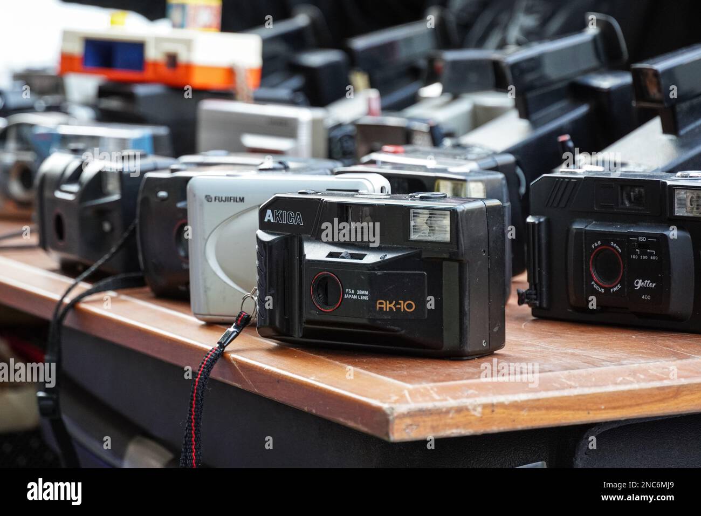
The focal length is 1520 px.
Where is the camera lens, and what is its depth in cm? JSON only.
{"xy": [606, 266], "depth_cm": 85.0}
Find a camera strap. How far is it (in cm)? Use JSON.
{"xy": [55, 345], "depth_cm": 99.3}
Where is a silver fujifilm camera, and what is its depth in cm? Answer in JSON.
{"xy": [239, 229], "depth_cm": 87.7}
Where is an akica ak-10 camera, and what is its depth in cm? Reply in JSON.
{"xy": [383, 273], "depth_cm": 77.6}
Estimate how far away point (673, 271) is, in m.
0.824
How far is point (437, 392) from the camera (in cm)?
72.3
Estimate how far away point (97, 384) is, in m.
1.077
